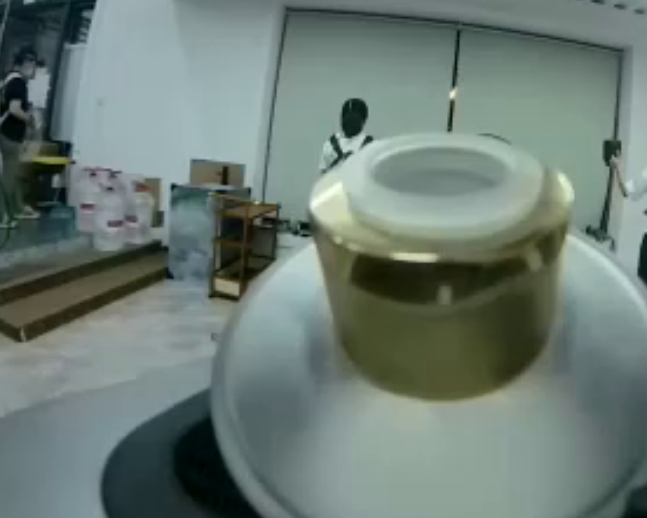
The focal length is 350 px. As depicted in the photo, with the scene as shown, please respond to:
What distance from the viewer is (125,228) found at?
10.361 ft

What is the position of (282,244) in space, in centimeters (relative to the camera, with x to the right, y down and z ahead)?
(-38.2, -12.5, 341.6)

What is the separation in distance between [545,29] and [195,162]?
11.710ft

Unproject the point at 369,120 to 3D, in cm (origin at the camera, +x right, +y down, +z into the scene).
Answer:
(38.5, -127.6, 311.9)

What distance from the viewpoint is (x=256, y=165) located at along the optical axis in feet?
10.83

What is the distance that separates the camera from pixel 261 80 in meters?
3.08

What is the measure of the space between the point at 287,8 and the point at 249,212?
2.08 m

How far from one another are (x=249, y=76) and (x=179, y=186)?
3.921ft

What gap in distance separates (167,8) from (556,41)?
4.02 m

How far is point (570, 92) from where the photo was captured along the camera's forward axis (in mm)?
2554

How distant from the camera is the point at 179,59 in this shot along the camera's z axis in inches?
127.38

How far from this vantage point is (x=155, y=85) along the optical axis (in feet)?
11.03

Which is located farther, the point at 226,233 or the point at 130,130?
the point at 130,130

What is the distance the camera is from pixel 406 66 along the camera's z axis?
2906 millimetres

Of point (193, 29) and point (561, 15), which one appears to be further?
point (193, 29)

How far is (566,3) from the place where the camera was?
2142 mm

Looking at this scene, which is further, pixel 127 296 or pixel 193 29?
pixel 193 29

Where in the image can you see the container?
(441, 338)
